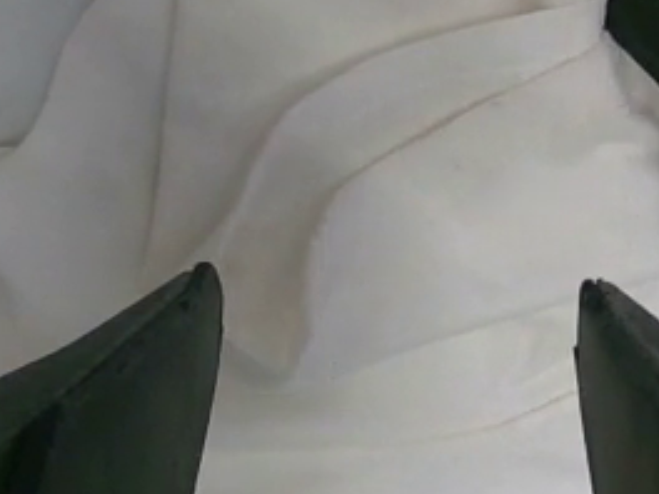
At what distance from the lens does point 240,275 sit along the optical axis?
0.245 m

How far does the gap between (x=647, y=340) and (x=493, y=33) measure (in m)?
0.136

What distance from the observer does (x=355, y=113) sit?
23.3 centimetres

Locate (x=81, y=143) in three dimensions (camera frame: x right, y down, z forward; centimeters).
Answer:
(-5.3, -2.3, 21.5)

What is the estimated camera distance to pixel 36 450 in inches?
3.47

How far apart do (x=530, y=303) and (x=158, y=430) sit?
0.582ft

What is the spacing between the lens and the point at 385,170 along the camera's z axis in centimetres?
24.6

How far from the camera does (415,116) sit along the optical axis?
0.241m

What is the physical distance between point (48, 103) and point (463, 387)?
5.89 inches

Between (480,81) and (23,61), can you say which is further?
(480,81)

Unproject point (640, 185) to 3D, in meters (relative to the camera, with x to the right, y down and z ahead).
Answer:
(0.090, -0.018, 0.276)

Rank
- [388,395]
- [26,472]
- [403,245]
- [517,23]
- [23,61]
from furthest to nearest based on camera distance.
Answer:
[388,395]
[403,245]
[517,23]
[23,61]
[26,472]

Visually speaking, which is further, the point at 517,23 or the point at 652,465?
the point at 517,23

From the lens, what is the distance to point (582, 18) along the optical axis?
0.239 metres

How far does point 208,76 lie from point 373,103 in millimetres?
40

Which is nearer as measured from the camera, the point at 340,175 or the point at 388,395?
the point at 340,175

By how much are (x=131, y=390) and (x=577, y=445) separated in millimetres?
240

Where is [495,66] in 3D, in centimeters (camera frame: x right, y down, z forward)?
(4.2, -4.5, 23.9)

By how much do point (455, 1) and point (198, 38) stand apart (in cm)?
6.3

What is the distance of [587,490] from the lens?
0.334 meters

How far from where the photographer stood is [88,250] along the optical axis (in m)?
0.228

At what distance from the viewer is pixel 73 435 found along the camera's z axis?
0.314ft

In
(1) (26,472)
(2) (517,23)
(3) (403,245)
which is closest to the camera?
(1) (26,472)
